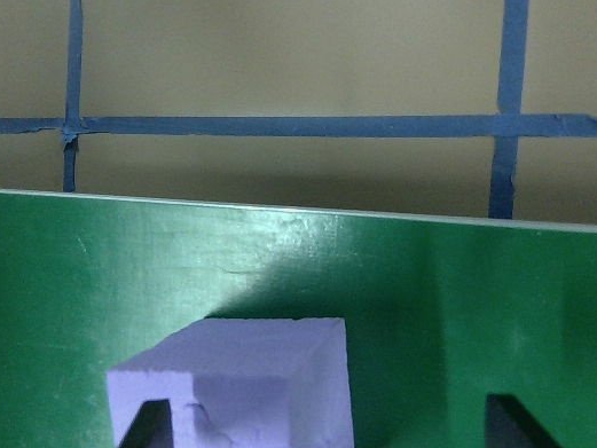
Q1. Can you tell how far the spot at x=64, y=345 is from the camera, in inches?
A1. 8.6 in.

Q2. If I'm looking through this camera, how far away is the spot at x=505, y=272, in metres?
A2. 0.168 m.

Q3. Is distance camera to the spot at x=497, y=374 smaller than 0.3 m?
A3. Yes.

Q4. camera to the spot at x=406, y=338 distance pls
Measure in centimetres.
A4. 17.8 cm.

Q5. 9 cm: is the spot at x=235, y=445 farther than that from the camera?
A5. Yes.

